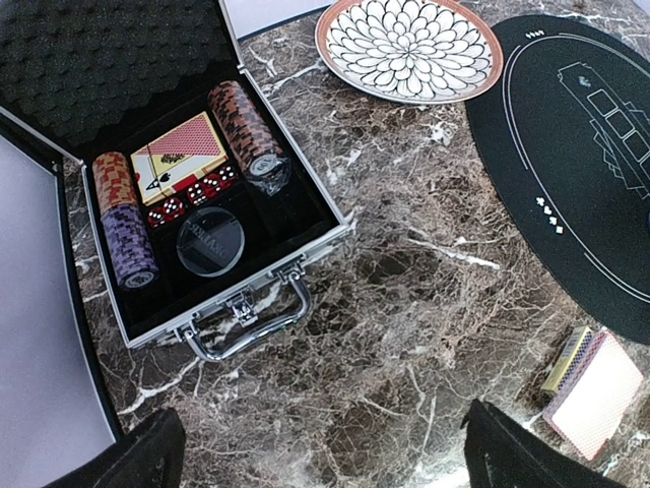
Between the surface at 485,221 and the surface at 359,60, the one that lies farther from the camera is the surface at 359,60.
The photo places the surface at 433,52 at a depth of 342 millimetres.
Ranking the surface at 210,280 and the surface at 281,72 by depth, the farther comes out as the surface at 281,72.
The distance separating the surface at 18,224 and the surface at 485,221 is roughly 496 millimetres.
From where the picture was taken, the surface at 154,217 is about 294 millimetres away.
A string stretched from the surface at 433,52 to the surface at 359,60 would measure 89 millimetres.
